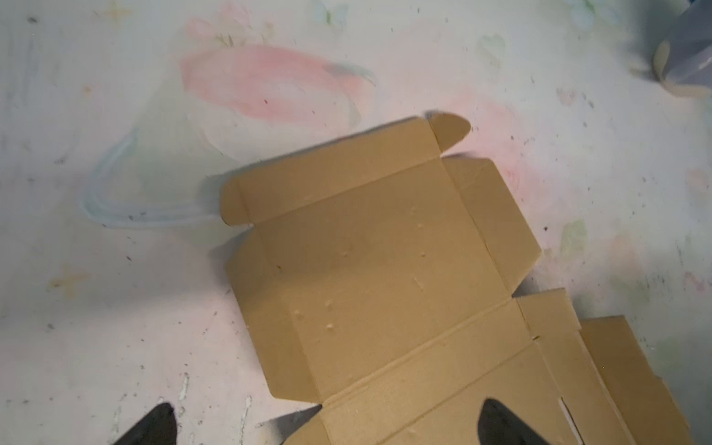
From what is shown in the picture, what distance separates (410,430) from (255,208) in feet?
0.673

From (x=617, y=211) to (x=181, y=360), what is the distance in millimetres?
457

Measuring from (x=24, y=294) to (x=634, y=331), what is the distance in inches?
20.88

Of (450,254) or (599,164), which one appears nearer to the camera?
(450,254)

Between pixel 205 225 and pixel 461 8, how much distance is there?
37.6 centimetres

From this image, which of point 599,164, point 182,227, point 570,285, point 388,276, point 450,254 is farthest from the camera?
point 599,164

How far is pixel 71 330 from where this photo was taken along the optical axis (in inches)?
7.42

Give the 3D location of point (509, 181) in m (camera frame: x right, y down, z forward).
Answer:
(0.156, -0.038, 0.339)

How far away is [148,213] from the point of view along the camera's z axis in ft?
0.734

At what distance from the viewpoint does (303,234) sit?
257mm

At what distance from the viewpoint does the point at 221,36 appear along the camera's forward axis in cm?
28.5

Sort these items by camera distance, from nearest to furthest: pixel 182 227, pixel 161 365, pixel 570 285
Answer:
pixel 161 365, pixel 182 227, pixel 570 285

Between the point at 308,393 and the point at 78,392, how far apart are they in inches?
6.06

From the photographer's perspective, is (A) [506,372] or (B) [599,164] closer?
(A) [506,372]

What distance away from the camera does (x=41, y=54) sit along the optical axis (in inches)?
9.12

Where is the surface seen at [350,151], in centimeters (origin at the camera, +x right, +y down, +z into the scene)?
(-0.8, -6.0, 28.8)

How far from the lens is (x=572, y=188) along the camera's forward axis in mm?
364

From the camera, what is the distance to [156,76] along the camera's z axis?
0.256 meters

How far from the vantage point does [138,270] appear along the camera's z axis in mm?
211

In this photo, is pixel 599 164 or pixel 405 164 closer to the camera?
pixel 405 164

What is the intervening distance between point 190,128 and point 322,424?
0.806 ft

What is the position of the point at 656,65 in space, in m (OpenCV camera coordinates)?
(0.391, -0.193, 0.462)

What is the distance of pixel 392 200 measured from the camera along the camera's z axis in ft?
0.955
